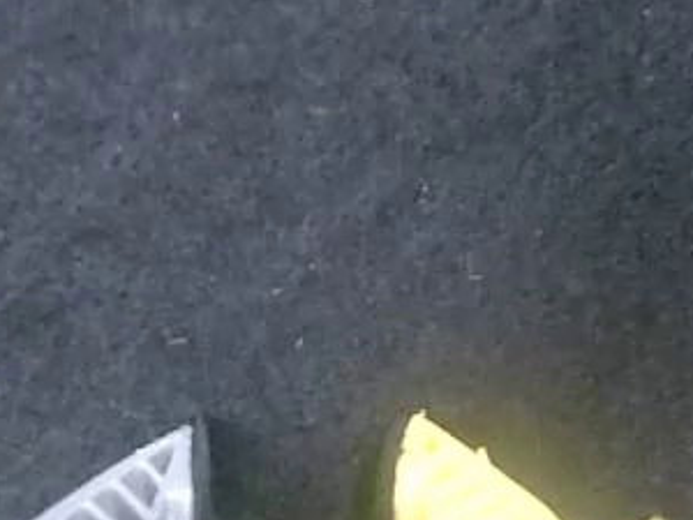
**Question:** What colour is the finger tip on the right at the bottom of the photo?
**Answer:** Bright yellow

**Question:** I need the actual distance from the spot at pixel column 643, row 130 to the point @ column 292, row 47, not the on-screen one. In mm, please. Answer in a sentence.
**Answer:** It comes to 46 millimetres.

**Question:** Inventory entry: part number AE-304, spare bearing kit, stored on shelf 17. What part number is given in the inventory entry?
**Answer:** AE-304

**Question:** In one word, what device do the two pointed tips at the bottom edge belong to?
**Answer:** Gripper

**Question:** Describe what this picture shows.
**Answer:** A dark, speckled, carpet-like surface fills the view, with the tips of two gripper fingers, one pale and one bright yellow, at the bottom edge.

